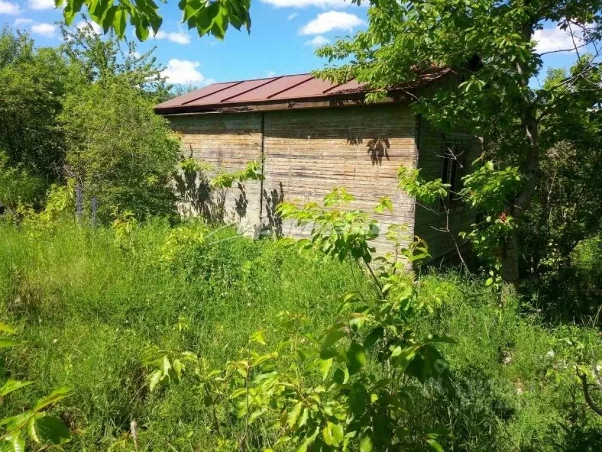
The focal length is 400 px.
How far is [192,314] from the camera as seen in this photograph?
4.41 m

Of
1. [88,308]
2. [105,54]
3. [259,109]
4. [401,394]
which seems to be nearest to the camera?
[401,394]

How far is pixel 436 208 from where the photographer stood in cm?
698

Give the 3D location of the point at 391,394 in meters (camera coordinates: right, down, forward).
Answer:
(0.45, 0.83, 1.95)

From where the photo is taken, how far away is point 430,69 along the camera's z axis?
6.12 meters

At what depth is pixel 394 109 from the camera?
6.27 metres

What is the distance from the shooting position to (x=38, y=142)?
11.9 meters

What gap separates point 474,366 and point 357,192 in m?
3.71

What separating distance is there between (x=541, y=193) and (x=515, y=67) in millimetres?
2336

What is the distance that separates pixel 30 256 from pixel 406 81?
5593 mm

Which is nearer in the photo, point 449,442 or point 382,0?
point 449,442

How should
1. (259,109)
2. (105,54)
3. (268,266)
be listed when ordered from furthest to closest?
1. (105,54)
2. (259,109)
3. (268,266)

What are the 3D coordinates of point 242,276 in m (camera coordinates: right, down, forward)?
(-0.83, 0.72, 5.63)

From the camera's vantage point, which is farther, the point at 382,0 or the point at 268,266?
the point at 268,266

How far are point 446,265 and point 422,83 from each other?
135 inches

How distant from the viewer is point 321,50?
20.8ft

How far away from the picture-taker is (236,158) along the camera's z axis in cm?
864

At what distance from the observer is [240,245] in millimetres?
7012

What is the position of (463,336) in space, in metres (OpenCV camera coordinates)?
(1.69, 1.15, 4.14)

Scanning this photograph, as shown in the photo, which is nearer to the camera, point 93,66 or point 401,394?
point 401,394

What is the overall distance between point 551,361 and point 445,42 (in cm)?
369

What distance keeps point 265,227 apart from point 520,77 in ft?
17.1

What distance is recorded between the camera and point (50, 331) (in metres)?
3.77
